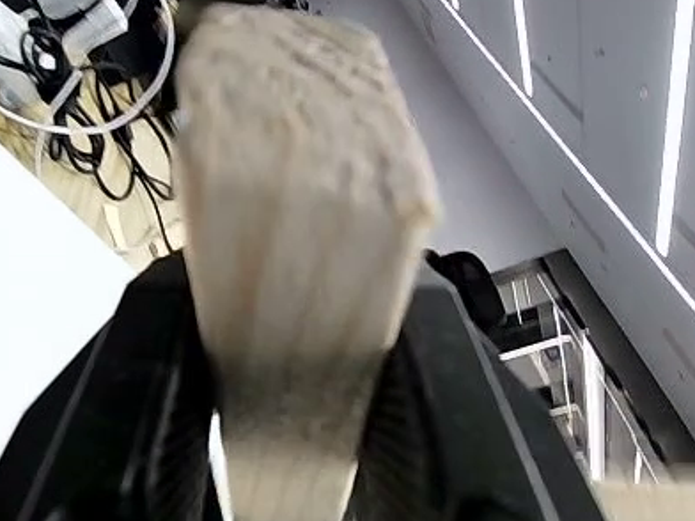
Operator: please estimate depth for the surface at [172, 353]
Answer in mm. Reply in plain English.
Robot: Maybe 61 millimetres.
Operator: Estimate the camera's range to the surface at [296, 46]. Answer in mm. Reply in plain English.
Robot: The depth is 62 millimetres.
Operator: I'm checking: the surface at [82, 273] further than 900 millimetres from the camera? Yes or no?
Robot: no
